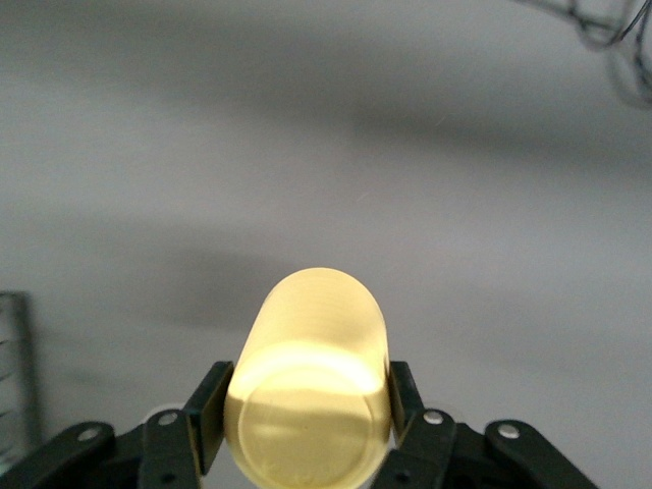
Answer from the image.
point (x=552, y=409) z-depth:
45.2 cm
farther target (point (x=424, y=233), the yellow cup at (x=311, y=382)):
point (x=424, y=233)
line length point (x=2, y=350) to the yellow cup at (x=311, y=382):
50.3 cm
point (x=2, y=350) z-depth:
45.5 cm
